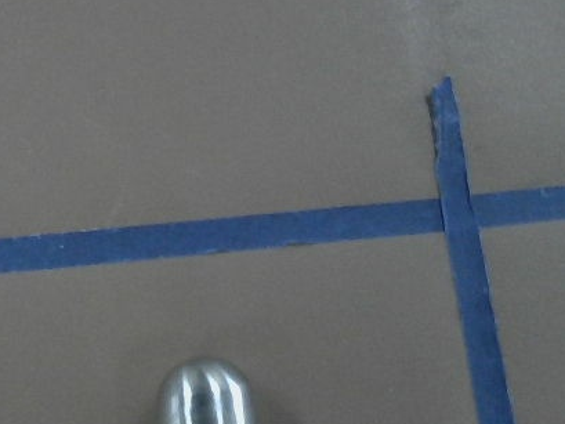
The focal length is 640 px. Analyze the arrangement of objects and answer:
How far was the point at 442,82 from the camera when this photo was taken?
0.198 m

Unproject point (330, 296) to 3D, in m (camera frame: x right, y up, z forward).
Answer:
(0.013, -0.023, 0.179)

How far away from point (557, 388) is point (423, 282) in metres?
0.046

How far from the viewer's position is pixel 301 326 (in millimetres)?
176

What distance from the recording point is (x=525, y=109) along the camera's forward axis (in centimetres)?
19.9

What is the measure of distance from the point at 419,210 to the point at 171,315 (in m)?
0.076

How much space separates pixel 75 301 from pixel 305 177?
0.073 m

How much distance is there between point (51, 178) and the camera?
17.8cm

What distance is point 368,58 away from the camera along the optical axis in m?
0.197

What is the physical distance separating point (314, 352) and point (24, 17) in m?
0.129

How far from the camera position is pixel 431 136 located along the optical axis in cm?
19.4

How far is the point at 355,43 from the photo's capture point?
0.198 m

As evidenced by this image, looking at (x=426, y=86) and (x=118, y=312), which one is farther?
(x=426, y=86)

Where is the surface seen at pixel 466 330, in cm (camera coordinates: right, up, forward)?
(5.0, -3.3, 18.0)

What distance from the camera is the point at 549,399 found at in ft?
0.586

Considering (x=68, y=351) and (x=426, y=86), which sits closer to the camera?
(x=68, y=351)

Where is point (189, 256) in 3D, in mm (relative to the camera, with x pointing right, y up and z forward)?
(-26, -12, 177)

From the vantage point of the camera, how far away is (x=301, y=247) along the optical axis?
0.181 metres

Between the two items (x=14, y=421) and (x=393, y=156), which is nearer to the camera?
(x=14, y=421)

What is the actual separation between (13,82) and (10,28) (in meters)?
0.017

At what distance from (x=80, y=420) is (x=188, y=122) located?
88mm
